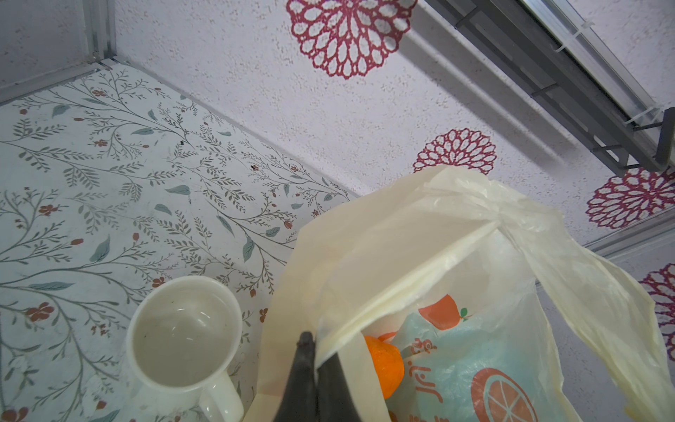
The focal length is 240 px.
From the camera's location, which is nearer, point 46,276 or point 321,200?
point 46,276

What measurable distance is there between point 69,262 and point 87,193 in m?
0.087

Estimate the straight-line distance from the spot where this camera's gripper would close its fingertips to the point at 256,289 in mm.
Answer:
246

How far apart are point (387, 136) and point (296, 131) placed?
0.655 ft

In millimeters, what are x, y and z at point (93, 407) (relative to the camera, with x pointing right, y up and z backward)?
(-188, -155, -196)

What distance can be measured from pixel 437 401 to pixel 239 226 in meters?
0.309

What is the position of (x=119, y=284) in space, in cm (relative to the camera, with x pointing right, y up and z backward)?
(-21.3, -7.5, -25.1)

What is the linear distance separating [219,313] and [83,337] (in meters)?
0.117

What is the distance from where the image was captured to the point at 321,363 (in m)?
0.075

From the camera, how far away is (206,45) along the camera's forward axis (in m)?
0.447

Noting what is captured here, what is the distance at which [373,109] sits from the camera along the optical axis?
482mm

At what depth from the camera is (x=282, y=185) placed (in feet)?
1.518

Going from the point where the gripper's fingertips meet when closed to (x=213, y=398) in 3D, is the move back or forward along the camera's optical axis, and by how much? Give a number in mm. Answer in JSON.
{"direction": "forward", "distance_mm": 87}

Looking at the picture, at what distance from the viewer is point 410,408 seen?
22.5 centimetres

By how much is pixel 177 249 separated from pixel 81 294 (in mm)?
92

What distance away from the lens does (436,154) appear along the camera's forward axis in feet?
1.718

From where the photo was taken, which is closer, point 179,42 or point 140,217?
point 140,217

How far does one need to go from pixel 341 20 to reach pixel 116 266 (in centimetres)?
46.3

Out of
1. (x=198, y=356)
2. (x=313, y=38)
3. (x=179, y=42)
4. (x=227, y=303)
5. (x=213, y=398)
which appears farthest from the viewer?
(x=179, y=42)

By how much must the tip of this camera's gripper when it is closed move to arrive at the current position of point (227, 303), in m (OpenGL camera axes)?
(-0.086, -0.032, -0.126)

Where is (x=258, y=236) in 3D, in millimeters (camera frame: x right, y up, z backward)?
(-96, -40, -370)

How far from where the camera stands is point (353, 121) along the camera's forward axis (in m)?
0.502

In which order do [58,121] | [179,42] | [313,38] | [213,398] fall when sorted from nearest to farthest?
[213,398], [58,121], [313,38], [179,42]

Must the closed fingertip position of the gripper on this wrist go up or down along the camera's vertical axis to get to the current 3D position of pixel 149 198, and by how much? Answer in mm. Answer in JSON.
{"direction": "up", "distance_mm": 64}

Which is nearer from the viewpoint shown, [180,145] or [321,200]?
[180,145]

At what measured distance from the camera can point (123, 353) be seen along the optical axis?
222 mm

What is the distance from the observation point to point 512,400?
0.207m
